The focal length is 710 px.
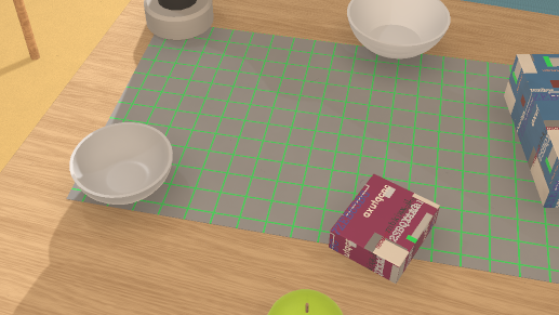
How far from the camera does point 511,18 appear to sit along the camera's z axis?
89.1 cm

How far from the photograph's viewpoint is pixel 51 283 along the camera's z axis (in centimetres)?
62.6

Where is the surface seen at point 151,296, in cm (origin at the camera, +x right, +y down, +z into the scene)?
(-11.0, 11.9, 61.8)

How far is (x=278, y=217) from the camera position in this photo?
26.62 inches

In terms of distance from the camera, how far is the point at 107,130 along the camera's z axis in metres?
0.711

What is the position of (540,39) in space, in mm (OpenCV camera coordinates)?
(317, -143, 863)

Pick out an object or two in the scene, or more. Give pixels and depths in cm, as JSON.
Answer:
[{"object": "bowl", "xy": [121, 162], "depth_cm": 71.6}, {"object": "box", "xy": [384, 227], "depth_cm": 63.4}]

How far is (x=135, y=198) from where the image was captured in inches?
25.87

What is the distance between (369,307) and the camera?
2.009ft

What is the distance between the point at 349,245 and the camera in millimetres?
630

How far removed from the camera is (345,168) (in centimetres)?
71.8
